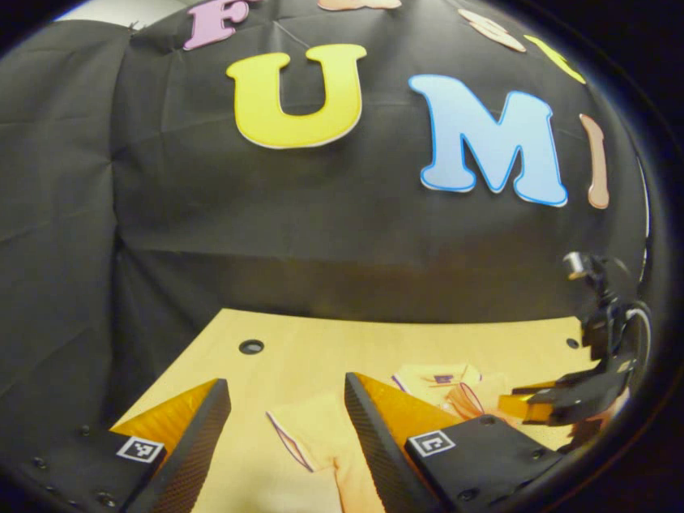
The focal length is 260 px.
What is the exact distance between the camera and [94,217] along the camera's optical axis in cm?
51.3

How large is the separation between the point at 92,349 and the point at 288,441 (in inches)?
28.65

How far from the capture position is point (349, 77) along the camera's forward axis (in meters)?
0.470

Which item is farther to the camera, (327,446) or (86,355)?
(86,355)

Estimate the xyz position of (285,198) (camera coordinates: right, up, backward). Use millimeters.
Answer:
(-124, 151, -570)

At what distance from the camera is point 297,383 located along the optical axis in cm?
43.8

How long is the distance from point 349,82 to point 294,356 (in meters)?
0.716

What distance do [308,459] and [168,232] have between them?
702 mm

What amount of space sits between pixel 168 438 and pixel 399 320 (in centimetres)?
62.4

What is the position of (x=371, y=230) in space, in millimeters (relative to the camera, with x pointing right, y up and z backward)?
(67, 65, -571)

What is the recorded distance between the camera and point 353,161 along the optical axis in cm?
53.4

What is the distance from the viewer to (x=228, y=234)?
0.597 meters

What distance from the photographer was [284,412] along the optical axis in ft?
1.186

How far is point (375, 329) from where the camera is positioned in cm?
63.2

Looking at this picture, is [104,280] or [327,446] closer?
[327,446]

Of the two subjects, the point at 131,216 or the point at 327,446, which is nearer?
the point at 327,446

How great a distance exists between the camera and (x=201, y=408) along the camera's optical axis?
0.297ft

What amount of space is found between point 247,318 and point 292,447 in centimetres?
43.0

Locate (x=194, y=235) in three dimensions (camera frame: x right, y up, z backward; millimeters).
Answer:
(-383, 68, -601)

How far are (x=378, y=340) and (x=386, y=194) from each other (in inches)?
14.83

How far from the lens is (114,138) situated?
0.509 m
